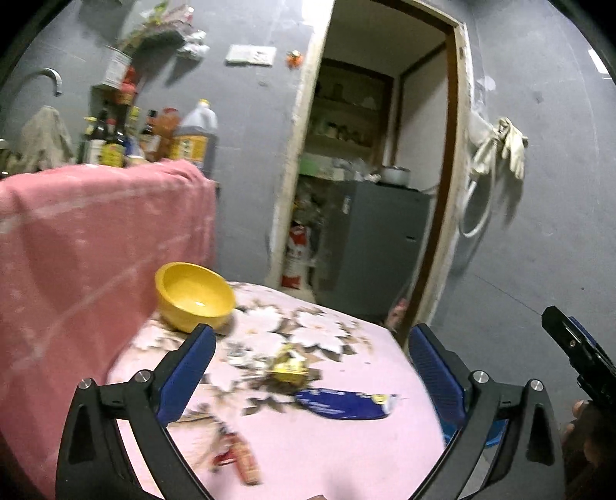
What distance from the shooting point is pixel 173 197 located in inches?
14.92

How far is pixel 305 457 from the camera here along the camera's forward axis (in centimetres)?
18.6

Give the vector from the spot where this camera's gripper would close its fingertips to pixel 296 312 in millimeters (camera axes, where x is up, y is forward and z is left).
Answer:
(-68, 317, 25)

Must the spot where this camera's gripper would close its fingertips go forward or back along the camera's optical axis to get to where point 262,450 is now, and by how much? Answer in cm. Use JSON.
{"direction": "forward", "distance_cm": 5.3}

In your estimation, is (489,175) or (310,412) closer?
(310,412)

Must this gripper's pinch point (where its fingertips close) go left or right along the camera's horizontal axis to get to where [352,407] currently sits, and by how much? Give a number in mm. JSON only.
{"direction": "right", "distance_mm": 57}

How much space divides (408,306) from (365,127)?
1.641 m

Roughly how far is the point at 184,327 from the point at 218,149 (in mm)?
620

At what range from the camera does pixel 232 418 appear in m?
0.212

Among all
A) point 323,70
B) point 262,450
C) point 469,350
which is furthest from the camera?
point 323,70

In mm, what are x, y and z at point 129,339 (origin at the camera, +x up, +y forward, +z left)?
(-119, 260, 267)

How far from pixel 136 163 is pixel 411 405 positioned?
33.25 inches

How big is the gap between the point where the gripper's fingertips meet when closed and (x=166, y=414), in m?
0.091

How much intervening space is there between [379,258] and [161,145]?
3.793 ft

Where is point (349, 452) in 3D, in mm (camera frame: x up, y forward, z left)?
(-220, 200, -46)

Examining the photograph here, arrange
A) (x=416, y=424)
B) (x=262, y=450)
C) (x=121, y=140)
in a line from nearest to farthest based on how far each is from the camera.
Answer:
(x=262, y=450)
(x=416, y=424)
(x=121, y=140)

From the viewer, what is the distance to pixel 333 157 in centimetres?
203.6

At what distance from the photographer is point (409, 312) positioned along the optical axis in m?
1.097

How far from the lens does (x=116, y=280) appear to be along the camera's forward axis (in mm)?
230

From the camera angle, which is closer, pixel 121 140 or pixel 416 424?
pixel 416 424

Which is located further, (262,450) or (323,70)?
(323,70)

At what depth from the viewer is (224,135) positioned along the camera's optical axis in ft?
2.229

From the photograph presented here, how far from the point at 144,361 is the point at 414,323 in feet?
3.639

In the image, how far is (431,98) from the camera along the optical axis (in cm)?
121.0

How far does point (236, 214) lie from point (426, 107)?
1530 mm

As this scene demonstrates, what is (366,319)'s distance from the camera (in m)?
1.405

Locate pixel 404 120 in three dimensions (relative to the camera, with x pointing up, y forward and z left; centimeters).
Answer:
(115.8, 161.0, -79.6)
